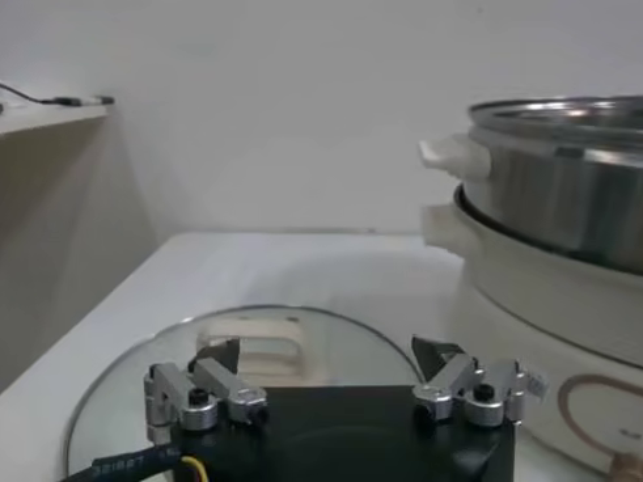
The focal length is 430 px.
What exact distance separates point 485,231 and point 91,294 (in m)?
0.74

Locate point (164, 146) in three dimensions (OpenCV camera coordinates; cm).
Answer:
(-25.2, -15.1, 67.9)

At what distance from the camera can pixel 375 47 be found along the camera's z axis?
0.61 meters

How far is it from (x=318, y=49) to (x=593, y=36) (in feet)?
1.20

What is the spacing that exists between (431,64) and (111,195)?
21.55 inches

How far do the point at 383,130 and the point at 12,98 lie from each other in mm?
531

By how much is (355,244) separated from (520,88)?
319mm

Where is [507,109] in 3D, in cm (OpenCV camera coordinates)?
(16.9, -12.0, 39.8)

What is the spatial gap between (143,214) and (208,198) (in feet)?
0.40

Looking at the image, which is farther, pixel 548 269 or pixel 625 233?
pixel 548 269

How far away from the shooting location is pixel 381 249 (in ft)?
2.12

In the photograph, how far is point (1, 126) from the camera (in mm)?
477

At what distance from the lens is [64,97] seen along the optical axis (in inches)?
24.69

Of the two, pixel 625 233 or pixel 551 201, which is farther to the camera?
pixel 551 201

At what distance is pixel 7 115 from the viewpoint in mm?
499

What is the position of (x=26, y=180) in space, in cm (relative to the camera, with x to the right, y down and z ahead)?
(-50.5, -10.4, 71.3)

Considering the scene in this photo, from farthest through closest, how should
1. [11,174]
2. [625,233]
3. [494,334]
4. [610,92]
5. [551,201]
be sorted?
[11,174] → [610,92] → [494,334] → [551,201] → [625,233]

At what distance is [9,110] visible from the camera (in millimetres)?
529

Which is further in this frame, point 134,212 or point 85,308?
point 85,308

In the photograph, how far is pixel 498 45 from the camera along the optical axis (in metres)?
0.59

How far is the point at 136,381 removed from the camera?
1.208 ft

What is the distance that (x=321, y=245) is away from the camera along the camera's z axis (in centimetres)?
66.0

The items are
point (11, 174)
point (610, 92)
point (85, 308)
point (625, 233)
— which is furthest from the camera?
point (85, 308)
